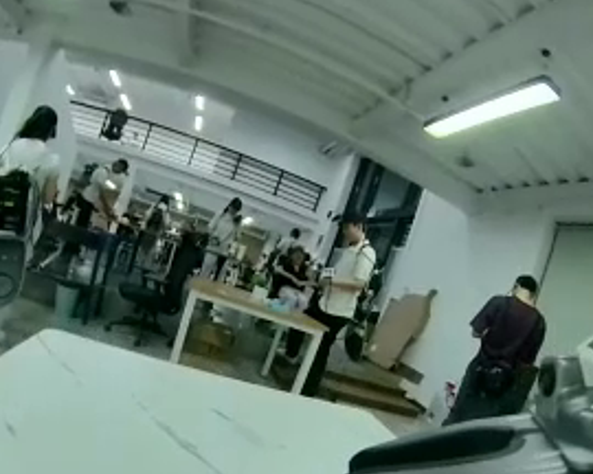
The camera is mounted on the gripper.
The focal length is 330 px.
(1) how much behind the spot at pixel column 216, row 433 is the spot at pixel column 449, row 251
Answer in centimetres.
Solution: 403cm.
(2) which is nearer, the spot at pixel column 455, row 369 or the spot at pixel column 25, row 332
Solution: The spot at pixel column 25, row 332.
(3) Which is farther from the spot the photo was taken from, the spot at pixel column 484, row 141 or the spot at pixel column 209, row 429?
Solution: The spot at pixel column 484, row 141.
